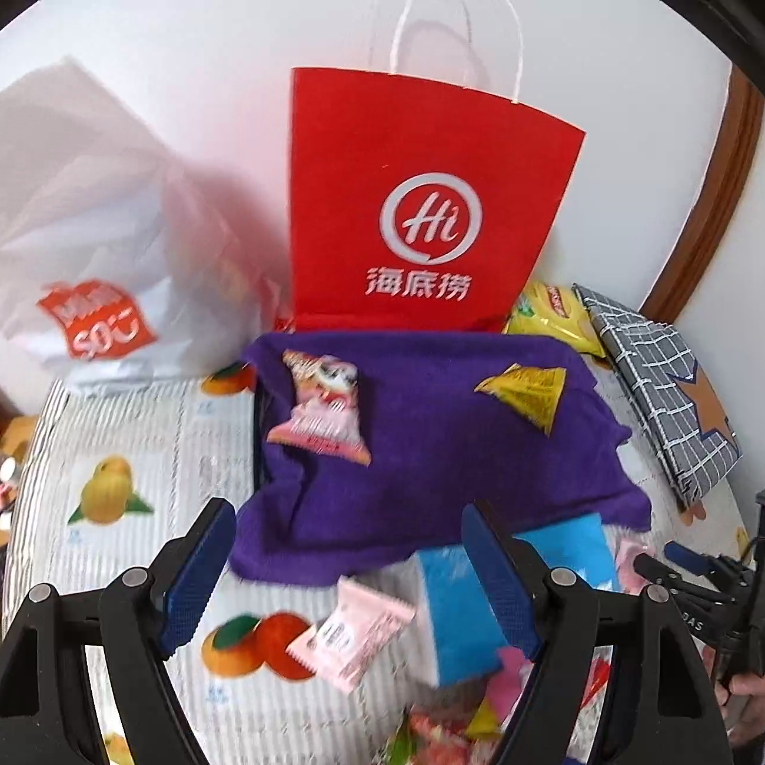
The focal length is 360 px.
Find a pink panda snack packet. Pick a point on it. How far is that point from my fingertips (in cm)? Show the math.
Where the fingertips would meet: at (347, 504), depth ≈ 13.1 cm
Pink panda snack packet: at (323, 418), depth ≈ 27.3 cm
Forward = object depth − fingertip depth = 27.3 − 13.1 = 14.2 cm
Right of the fingertips ≈ -1.8 cm
Down from the fingertips ≈ -2.8 cm
Straight-line distance = √(forward² + right² + down²) = √(14.2² + (-1.8)² + (-2.8)²) = 14.6 cm
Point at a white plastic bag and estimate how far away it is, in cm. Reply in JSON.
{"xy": [95, 253], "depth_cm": 17.3}
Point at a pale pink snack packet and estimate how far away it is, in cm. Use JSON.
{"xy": [340, 649], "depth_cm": 20.3}
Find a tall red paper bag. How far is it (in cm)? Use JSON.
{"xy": [425, 189], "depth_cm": 23.4}
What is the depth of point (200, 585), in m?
0.081
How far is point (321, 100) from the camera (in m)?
0.169
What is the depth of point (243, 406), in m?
0.318
